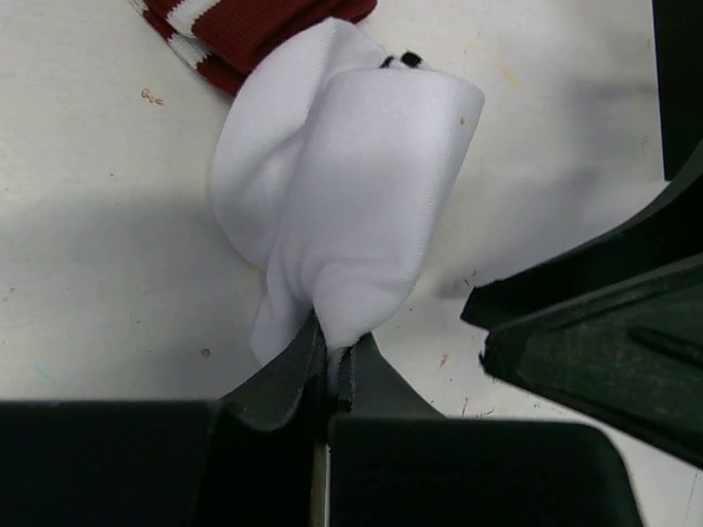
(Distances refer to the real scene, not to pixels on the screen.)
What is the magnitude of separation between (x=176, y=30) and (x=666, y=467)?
16.33 inches

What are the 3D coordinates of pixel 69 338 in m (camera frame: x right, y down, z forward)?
(-0.074, 0.020, 0.126)

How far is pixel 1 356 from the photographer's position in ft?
0.385

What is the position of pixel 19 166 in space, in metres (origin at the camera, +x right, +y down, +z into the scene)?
(-0.082, -0.024, 0.118)

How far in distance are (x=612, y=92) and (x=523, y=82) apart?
8.9 cm

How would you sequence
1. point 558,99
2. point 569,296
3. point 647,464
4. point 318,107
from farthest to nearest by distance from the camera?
1. point 647,464
2. point 558,99
3. point 569,296
4. point 318,107

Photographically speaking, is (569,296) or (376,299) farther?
(569,296)

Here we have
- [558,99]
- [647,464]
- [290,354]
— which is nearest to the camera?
[290,354]

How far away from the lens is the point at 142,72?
13.3cm

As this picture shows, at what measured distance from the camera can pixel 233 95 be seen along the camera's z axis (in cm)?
13.9

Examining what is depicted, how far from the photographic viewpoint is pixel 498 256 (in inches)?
8.86

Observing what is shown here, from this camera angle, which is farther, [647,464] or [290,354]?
[647,464]

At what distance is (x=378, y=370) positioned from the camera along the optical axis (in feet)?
0.315

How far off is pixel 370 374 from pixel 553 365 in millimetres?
53

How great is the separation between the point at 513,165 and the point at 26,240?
0.649 ft

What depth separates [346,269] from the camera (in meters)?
0.123

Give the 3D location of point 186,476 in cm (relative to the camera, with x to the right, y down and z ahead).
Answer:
(-1.1, 1.4, 3.2)

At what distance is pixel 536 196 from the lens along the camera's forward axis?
0.240 meters

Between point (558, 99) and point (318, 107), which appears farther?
point (558, 99)

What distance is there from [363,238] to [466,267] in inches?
3.98

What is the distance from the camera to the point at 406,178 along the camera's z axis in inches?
4.79

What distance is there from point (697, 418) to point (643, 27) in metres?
0.284

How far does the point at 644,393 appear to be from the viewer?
0.112 meters
